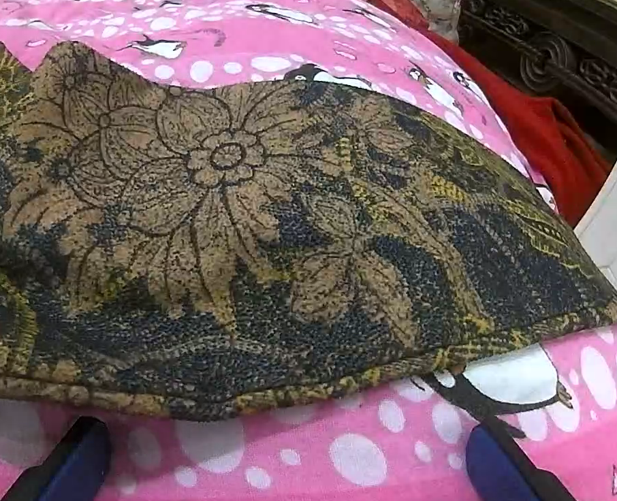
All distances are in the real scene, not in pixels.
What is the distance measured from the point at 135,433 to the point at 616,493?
0.492 ft

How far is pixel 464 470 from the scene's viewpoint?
0.095m

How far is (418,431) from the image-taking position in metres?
0.101

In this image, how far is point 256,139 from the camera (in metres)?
0.160

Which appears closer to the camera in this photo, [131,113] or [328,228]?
[328,228]

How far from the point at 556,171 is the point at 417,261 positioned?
0.344 m

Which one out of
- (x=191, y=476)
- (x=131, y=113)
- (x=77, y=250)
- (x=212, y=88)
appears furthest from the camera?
(x=212, y=88)

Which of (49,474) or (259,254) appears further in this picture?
(259,254)

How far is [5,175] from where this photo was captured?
11.2 cm

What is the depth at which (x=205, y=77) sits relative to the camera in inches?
7.54

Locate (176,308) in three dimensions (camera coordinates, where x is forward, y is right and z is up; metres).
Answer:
(0.115, -0.038, -0.016)

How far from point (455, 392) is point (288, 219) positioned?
0.074 m

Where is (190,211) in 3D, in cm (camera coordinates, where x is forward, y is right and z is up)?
(13.5, -3.9, 1.3)

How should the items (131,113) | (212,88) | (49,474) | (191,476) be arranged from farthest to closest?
(212,88) > (131,113) > (191,476) > (49,474)

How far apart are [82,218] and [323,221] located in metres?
0.079

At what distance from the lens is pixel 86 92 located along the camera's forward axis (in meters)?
0.141

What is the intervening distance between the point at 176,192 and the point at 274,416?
8.2cm

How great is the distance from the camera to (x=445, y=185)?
0.505ft

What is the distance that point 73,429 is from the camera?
83 mm

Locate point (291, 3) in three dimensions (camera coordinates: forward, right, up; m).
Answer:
(0.319, -0.011, 0.216)

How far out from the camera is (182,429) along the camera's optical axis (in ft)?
0.314

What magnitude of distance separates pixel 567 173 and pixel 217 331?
0.421 metres
